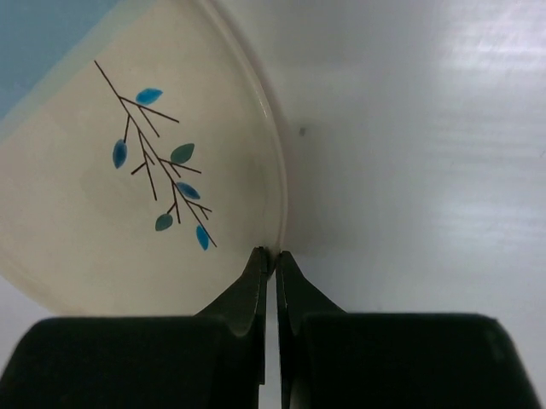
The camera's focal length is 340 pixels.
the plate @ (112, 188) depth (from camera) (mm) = 163
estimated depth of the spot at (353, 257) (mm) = 148
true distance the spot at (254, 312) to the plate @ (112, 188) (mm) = 117
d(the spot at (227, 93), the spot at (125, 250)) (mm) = 100
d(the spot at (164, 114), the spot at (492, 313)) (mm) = 162
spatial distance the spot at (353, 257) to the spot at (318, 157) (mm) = 48
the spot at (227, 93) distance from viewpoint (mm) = 132
